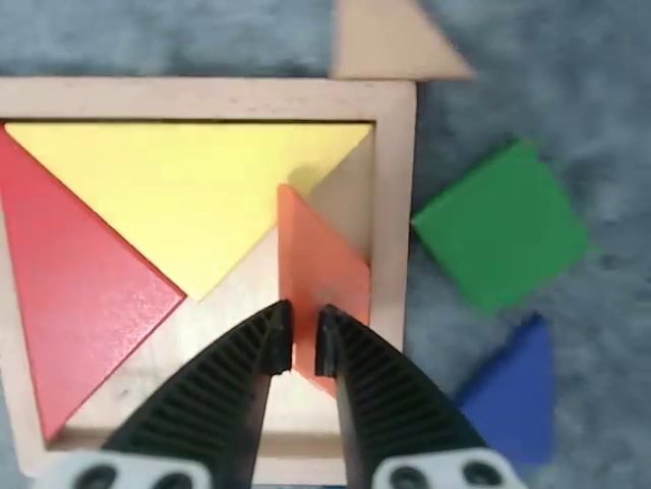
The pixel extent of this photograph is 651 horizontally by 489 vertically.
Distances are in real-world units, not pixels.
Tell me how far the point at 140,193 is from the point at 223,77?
1.60 inches

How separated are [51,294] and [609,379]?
17.1cm

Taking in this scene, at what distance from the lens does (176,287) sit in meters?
0.139

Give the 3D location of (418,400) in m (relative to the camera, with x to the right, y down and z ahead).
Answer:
(0.019, 0.032, 0.091)

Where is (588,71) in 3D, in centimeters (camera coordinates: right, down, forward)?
(6.8, -4.3, 11.8)

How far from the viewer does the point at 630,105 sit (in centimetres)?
12.0

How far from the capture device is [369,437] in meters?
0.082

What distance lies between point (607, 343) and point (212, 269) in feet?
0.392

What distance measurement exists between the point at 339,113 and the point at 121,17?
6.3 centimetres

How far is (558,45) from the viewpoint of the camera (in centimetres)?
11.7

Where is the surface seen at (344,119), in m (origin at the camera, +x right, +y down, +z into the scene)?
(0.007, -0.032, 0.125)

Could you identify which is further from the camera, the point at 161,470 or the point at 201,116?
the point at 201,116

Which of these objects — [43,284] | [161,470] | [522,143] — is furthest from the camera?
[43,284]

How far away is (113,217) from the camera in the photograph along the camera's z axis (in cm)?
13.5

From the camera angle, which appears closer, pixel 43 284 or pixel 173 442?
pixel 173 442

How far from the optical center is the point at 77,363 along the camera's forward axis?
0.145 m

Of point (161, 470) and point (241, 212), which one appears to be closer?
point (161, 470)

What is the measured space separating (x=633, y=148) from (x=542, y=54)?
0.115ft

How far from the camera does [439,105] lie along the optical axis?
12.3cm

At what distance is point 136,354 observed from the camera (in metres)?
0.147

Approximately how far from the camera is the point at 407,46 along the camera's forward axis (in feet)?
0.394

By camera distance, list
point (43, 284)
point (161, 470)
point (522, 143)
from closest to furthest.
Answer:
point (161, 470), point (522, 143), point (43, 284)

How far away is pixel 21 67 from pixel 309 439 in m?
0.140
